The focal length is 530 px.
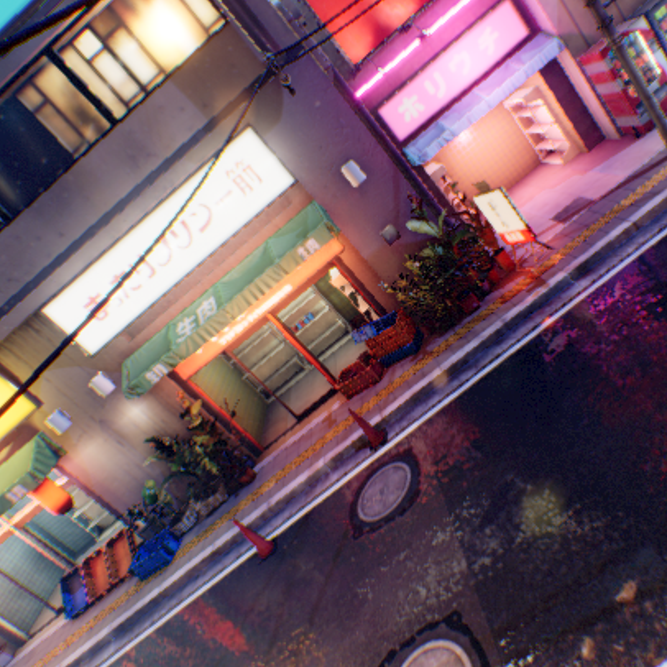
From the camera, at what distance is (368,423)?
938cm

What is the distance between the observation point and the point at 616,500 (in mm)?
5225

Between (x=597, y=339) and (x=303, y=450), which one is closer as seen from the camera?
(x=597, y=339)

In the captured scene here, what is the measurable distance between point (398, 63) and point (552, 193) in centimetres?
464

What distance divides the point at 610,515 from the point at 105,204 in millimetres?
9464

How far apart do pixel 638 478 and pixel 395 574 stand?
3.19 metres

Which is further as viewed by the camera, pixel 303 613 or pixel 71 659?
pixel 71 659

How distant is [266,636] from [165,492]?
4.46 metres

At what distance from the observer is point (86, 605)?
12451 mm

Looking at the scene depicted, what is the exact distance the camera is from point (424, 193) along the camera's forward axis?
450 inches

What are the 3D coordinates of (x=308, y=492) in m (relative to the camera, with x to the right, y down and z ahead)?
(-0.42, 2.87, 9.91)

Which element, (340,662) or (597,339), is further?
(597,339)

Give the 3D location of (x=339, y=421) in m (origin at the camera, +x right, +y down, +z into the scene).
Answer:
(0.16, 1.73, 10.73)

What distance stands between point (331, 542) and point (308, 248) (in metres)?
4.95

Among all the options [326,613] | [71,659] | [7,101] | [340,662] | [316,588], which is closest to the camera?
[340,662]

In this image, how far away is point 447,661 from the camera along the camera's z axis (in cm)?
536

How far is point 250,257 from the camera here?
10409 millimetres

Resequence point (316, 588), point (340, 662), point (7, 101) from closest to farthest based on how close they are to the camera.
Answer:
point (340, 662) → point (316, 588) → point (7, 101)

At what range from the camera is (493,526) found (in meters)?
6.16

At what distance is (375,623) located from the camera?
642 cm

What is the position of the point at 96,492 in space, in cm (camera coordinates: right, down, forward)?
(-520, 347, 1247)

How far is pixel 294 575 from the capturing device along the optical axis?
831cm

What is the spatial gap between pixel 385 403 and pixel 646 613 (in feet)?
19.4
